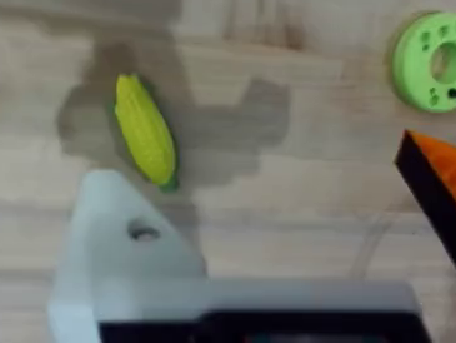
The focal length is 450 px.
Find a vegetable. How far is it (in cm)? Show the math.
Pixel: (145, 128)
Opposite edges: (121, 72), (170, 191)
Apparent size = √((170 − 121)² + (191 − 72)²) = 129 px
Physical size ≈ 9.8 cm
Depth = focal length × physical size ÷ apparent size = 450 × 9.8 ÷ 129 = 34.2 cm
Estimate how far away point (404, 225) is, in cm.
44.7
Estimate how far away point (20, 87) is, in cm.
33.2
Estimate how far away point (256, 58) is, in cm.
37.7
